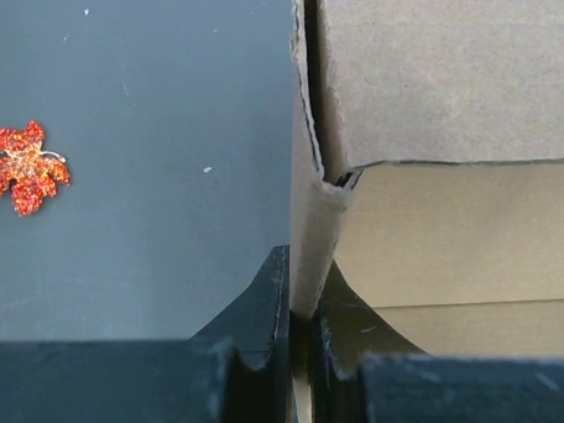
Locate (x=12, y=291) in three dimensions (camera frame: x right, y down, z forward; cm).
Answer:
(-12.3, 3.6, 22.6)

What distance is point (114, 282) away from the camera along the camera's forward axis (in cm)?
23.2

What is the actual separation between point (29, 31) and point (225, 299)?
0.559 feet

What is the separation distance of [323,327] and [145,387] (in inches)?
2.21

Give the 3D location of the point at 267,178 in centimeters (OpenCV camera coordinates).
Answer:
(-0.7, -1.7, 25.0)

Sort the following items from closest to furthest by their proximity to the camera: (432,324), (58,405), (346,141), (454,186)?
(58,405) < (346,141) < (454,186) < (432,324)

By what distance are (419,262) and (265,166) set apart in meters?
0.094

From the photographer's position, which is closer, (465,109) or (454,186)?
(465,109)

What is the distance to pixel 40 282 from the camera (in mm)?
228

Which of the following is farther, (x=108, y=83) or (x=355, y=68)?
(x=108, y=83)

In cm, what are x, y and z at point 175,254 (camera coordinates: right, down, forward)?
(-5.2, 2.1, 23.8)

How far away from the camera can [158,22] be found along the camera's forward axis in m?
0.258

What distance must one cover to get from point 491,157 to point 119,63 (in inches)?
8.91

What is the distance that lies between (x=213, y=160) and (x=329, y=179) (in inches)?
7.10

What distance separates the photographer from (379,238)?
0.602ft

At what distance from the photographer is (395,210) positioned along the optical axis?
0.170 metres

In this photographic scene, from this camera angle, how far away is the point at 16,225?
0.231 metres

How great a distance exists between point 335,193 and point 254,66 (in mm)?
207

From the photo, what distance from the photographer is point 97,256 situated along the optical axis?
9.17 inches

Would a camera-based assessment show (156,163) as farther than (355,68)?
Yes

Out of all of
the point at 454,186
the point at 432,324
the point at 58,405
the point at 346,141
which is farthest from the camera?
the point at 432,324

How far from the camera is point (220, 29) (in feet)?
0.857

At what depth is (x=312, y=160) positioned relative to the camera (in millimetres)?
75
